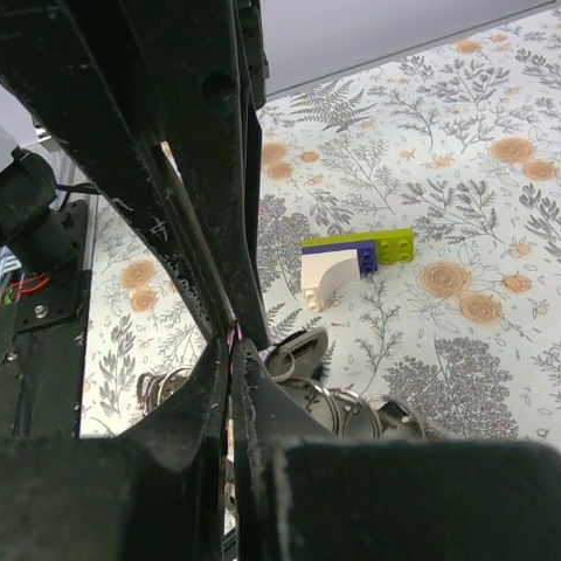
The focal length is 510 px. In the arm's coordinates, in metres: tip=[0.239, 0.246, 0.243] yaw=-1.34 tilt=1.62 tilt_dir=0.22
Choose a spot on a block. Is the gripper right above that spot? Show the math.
Block: at (330, 269)
Going straight down, the gripper lands at: (231, 348)
Offset right in the picture ~ 0.028 m
Offset up in the picture ~ 0.216 m
Picture right, in the arm's axes = (cos(yaw), sin(yaw)) = (cos(-1.34), sin(-1.34)) = (0.229, -0.973)
Picture up, in the arm's axes = (-sin(yaw), cos(yaw)) = (0.973, 0.229)
Move = offset right * picture right + offset up * picture up = 0.028 * (0.229, -0.973) + 0.216 * (0.973, 0.229) = (0.217, 0.022) m
Goal = tip + move = (0.239, 0.246) + (0.217, 0.022) = (0.456, 0.268) m
Length of the move = sqrt(0.217**2 + 0.022**2) = 0.218 m
Lined up (within 0.02 m)? 0.218 >= 0.02, so no
